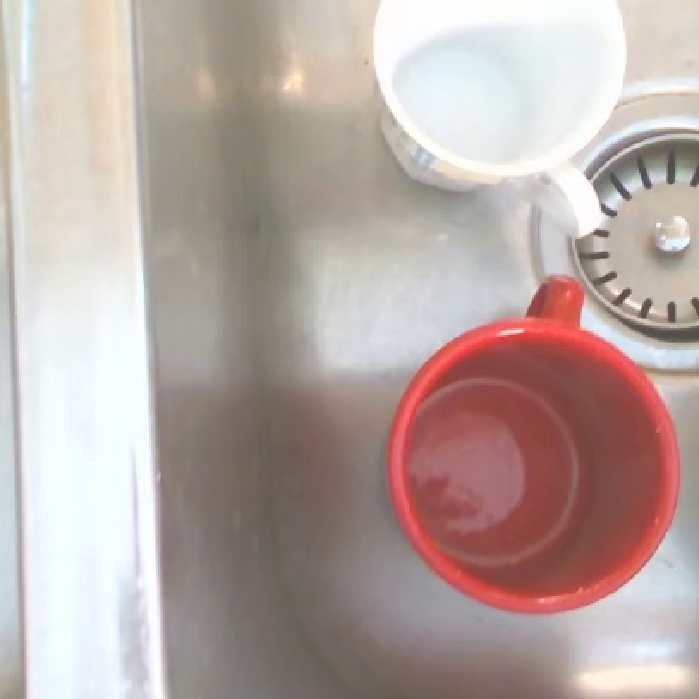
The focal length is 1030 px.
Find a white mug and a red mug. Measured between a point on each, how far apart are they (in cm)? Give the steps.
White mug: pixel (498, 52), depth ≈ 41.1 cm
Red mug: pixel (531, 464), depth ≈ 41.8 cm
Offset across the image ≈ 16.6 cm
Depth offset = 41.8 - 41.1 = 0.7 cm
Total distance = √(offset across the image² + depth offset²) = √(16.6² + 0.7²) = 16.6 cm
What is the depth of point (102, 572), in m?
0.222
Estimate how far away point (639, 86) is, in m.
0.434
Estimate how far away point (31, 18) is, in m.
0.231
